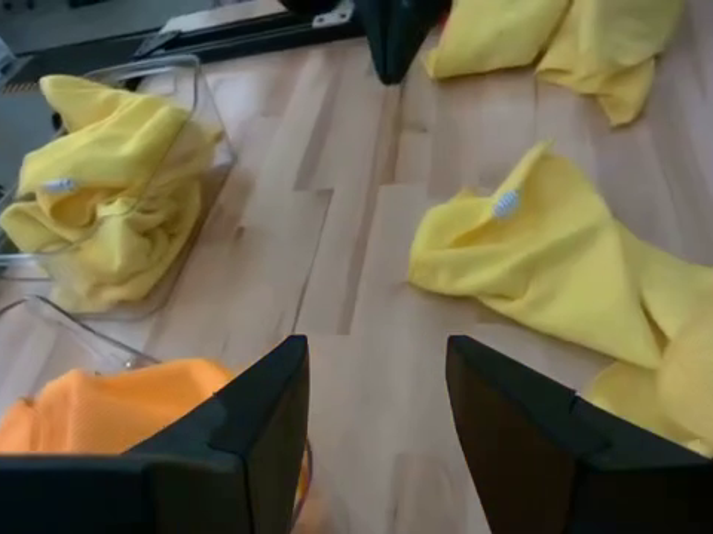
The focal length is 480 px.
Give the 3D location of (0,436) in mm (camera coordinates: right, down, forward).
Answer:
(-202, 96, 261)

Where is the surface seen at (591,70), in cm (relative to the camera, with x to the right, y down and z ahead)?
(20.2, -17.0, 42.3)

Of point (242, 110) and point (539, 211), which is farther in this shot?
point (242, 110)

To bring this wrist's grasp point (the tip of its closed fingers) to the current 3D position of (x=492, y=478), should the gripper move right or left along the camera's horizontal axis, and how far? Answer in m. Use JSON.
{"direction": "right", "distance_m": 0.018}

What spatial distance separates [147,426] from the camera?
0.745 feet

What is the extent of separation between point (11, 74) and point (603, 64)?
13.649ft

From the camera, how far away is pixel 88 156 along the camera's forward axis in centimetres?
38.0

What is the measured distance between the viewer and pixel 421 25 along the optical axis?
27.9cm

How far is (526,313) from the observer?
1.029 feet

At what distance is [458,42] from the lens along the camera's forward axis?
49.0 centimetres

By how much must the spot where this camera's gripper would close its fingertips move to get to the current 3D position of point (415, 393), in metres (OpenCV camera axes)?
(0.032, 0.062, 0.203)

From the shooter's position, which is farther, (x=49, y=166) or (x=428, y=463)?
(x=49, y=166)

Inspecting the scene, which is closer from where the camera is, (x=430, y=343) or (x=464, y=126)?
(x=430, y=343)

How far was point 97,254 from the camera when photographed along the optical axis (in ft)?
1.264

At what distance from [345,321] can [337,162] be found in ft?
0.610

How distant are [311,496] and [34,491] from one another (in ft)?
0.921

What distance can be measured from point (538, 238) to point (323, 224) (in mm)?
183

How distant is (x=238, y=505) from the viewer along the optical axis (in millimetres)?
55

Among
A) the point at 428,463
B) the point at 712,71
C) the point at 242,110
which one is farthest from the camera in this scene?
the point at 242,110

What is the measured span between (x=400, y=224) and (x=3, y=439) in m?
0.306

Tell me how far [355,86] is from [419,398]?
38.2 centimetres

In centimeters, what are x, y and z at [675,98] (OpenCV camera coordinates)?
(27.0, -14.3, 41.8)

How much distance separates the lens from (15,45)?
365.1 cm

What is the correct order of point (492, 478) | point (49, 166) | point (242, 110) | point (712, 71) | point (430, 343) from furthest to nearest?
point (242, 110), point (712, 71), point (49, 166), point (430, 343), point (492, 478)

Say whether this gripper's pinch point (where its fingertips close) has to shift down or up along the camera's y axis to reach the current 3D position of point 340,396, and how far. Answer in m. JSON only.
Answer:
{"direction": "down", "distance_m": 0.067}

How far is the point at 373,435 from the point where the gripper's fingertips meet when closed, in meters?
0.211

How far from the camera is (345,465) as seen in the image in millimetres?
295
